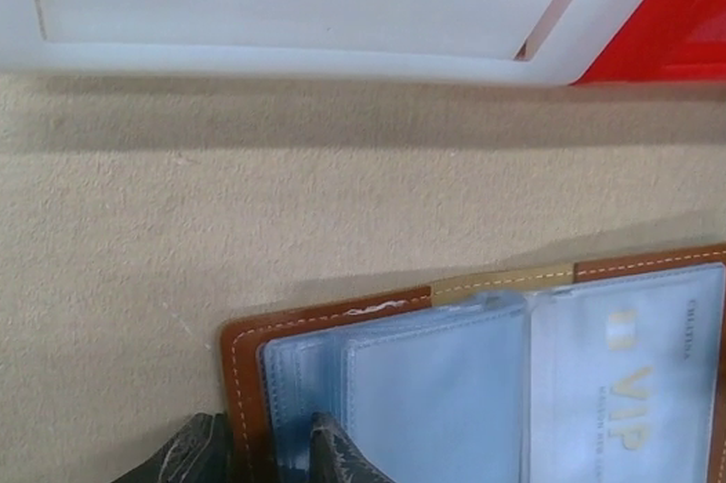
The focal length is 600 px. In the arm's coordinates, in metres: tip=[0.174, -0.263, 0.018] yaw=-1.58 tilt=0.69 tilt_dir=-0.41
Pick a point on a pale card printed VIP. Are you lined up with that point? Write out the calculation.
Pale card printed VIP: pixel (620, 405)
Going straight down, the gripper lands at: (262, 420)
Offset right in the picture ~ 0.110 m
Offset up in the picture ~ -0.005 m (as if seen from straight overhead; perspective puts the point's pixel above the landing spot)
Picture right, in the arm's axes = (cos(yaw), sin(yaw)) = (cos(-1.58), sin(-1.58)) = (-0.009, -1.000)
Picture up, in the arm's axes = (-sin(yaw), cos(yaw)) = (1.000, -0.009)
Move = offset right * picture right + offset up * picture up = 0.110 * (-0.009, -1.000) + (-0.005) * (1.000, -0.009) = (-0.006, -0.110) m
Target = tip + move = (0.174, -0.263) + (-0.006, -0.110) = (0.168, -0.373) m
Length of the move = sqrt((-0.006)**2 + (-0.110)**2) = 0.110 m
Lined up (within 0.02 m)? 0.110 >= 0.02, so no
